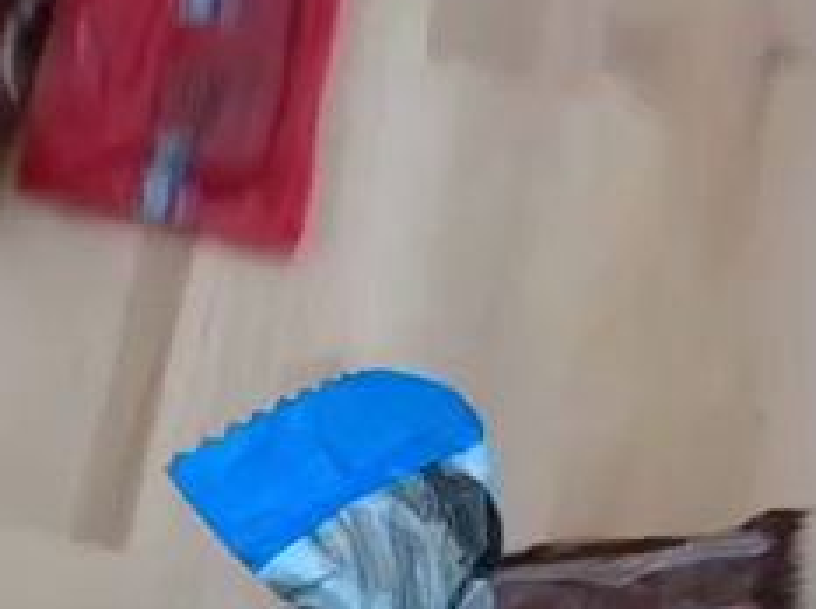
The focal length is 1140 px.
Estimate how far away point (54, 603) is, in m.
0.222
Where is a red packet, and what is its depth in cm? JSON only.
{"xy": [197, 1], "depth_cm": 25.7}
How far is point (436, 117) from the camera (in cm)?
27.0
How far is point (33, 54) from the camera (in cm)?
24.6
